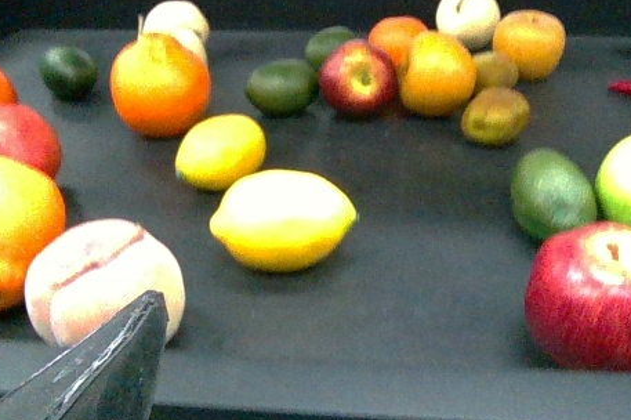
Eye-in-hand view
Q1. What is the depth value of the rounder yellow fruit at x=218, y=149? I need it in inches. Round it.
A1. 18 in.

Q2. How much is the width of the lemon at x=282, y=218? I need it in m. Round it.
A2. 0.08 m.

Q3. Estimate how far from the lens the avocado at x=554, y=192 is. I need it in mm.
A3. 386 mm.

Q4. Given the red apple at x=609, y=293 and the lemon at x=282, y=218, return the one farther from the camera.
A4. The lemon.

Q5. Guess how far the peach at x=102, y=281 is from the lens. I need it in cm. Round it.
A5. 27 cm.

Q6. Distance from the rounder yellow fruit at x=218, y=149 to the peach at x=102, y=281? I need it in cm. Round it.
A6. 20 cm.

